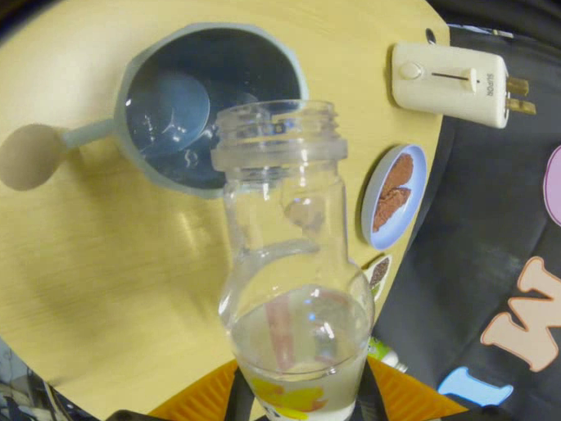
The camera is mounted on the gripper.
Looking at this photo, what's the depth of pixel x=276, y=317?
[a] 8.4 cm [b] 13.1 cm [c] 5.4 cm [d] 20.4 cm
a

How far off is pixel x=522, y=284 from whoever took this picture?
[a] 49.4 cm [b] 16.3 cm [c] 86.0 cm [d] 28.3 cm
a

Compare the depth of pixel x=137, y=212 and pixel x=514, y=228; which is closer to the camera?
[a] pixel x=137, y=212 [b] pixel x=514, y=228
a

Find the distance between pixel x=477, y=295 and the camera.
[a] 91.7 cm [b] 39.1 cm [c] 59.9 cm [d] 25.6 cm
c

